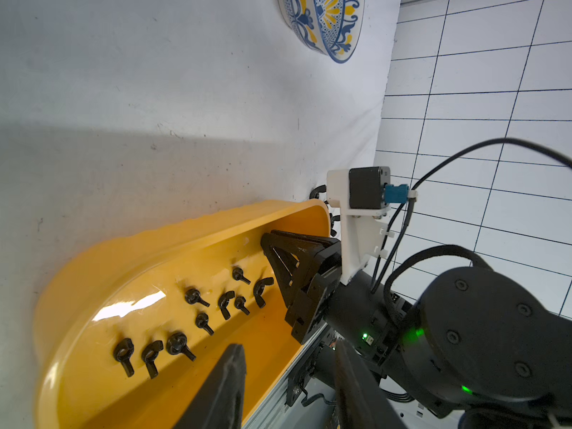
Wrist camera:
How much is the distance from the point at column 311, row 321 to the point at column 313, row 236? Measure in m. Digits only.
Answer:
0.077
Using depth, how far is the point at column 85, row 310 from the point at column 303, row 163? Measure in m. Digits only.
Answer:
0.286
Give me the depth of the point at column 452, row 142. Measure in m. Digits only.
Answer:
0.561
Is the point at column 0, row 221 less than 0.2 meters away from where the picture was taken? Write 1 for yes and 0 for no.
Answer:
1
So how far away from us is the point at column 313, row 236 in this picture? Measure in m. Digits only.
Answer:
0.246
Which would the camera see as farther away: the point at column 303, row 163 or the point at column 105, row 125?
Answer:
point at column 303, row 163
